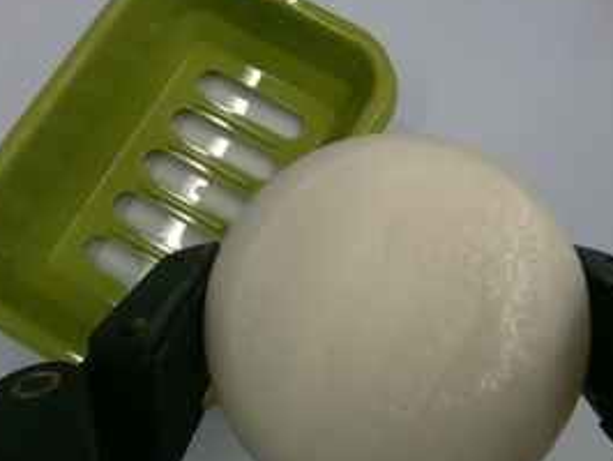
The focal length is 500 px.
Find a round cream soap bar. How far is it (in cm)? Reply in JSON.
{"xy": [395, 310], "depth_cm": 7.5}
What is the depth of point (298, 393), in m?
0.074
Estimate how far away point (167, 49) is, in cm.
17.7
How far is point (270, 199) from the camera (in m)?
0.082
